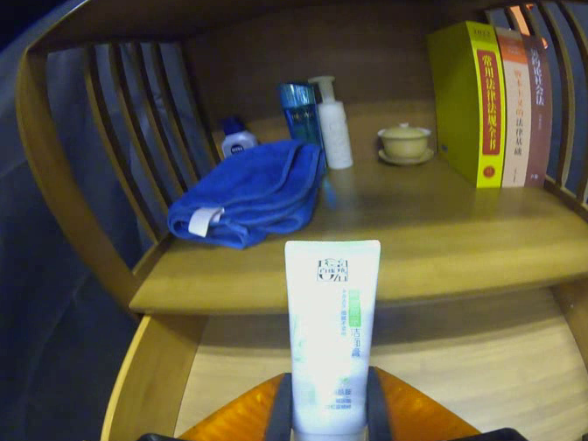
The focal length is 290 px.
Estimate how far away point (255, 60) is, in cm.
35.1
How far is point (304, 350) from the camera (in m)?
0.119
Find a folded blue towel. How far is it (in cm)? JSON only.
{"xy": [251, 192], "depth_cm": 29.6}
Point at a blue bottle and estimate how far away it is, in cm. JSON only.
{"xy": [299, 111], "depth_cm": 36.6}
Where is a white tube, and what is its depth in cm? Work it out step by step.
Position in the image: (331, 346)
Endpoints: (290, 358), (369, 358)
Size in pixels = 369 − 290 = 79 px
True size ≈ 3.5 cm
Depth = focal length × true size ÷ size in pixels = 290 × 3.5 ÷ 79 = 12.8 cm
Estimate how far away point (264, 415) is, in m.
0.097
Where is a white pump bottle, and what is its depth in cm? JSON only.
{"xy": [334, 124], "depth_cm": 39.9}
